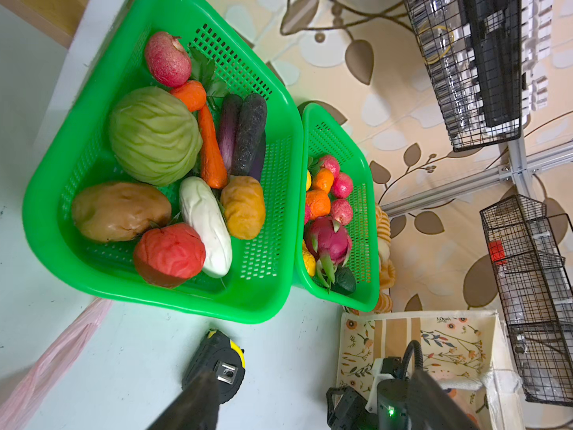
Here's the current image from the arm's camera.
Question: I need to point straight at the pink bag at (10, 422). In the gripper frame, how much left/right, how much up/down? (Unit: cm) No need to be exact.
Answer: left by 25 cm / down by 14 cm

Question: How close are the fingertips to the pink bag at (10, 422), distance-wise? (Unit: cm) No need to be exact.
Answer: about 29 cm

